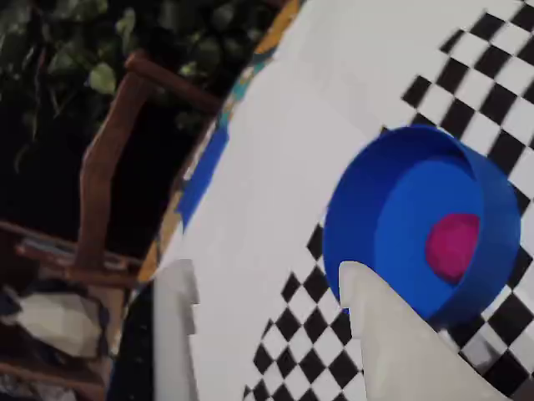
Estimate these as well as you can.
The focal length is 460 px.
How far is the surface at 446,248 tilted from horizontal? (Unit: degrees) 9
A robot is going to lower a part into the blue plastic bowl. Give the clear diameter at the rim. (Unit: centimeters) 9.8
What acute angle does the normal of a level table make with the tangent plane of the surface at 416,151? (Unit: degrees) 1
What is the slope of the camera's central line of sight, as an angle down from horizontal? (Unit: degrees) 32
